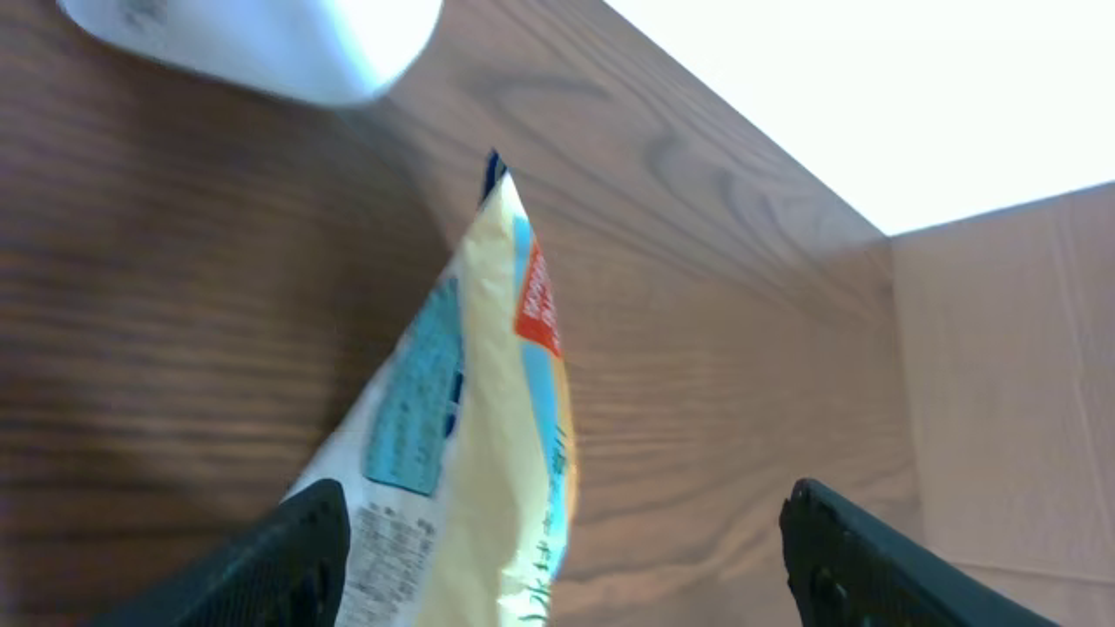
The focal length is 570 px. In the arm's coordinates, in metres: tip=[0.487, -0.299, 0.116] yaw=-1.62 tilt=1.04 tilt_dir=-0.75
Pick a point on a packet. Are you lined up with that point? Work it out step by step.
Packet: at (446, 453)
Spot straight below the gripper: (275, 489)
Gap right in the picture ≈ 0.011 m
Gap up in the picture ≈ 0.011 m
Picture right, in the arm's axes = (cos(yaw), sin(yaw)) = (cos(-1.62), sin(-1.62)) = (-0.049, -0.999)
Picture up, in the arm's axes = (-sin(yaw), cos(yaw)) = (0.999, -0.049)
Move = gap right · picture right + gap up · picture up = 0.011 · (-0.049, -0.999) + 0.011 · (0.999, -0.049) = (0.010, -0.012) m
Target = tip + move = (0.487, -0.299) + (0.010, -0.012) = (0.497, -0.311) m
Length of the move = √(0.010² + (-0.012)²) = 0.016 m
Lined up (within 0.02 m)? 0.016 < 0.02, so yes
